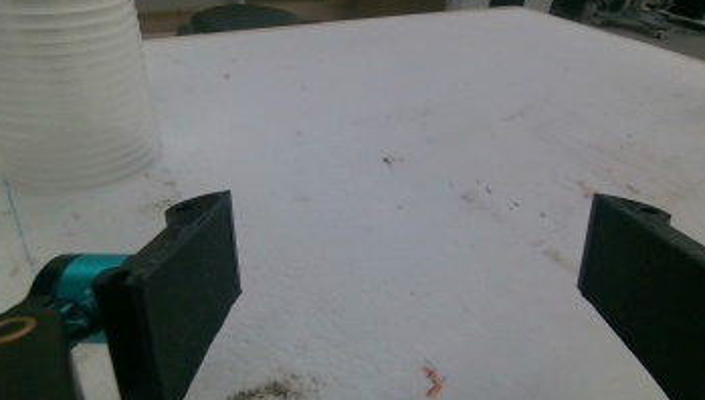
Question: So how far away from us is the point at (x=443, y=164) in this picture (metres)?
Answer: 0.252 m

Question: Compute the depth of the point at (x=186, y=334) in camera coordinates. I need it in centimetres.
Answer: 7.7 cm

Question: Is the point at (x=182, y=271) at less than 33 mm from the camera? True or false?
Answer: false

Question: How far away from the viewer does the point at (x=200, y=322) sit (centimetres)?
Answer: 8.3 cm

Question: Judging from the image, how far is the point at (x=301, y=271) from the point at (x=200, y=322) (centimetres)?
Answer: 9.1 cm

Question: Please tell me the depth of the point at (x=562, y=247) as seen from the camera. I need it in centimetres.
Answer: 20.1 cm

